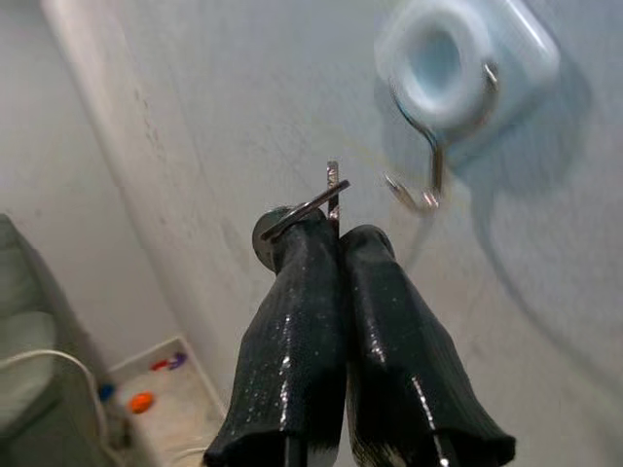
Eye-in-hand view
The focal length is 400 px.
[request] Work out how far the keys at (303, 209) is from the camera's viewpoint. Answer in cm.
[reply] Measured from the camera, the keys at (303, 209) is 10.3 cm away.
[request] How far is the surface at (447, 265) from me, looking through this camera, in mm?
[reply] The surface at (447, 265) appears at a camera distance of 148 mm.
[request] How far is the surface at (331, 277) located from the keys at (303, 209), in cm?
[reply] Measured in 3D, the distance from the surface at (331, 277) to the keys at (303, 209) is 3.4 cm.
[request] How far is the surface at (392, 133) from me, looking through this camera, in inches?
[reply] The surface at (392, 133) sits 5.7 in from the camera.
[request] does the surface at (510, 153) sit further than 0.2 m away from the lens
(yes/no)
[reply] No
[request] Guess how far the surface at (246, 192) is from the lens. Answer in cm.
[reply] From the lens, the surface at (246, 192) is about 29.7 cm away.
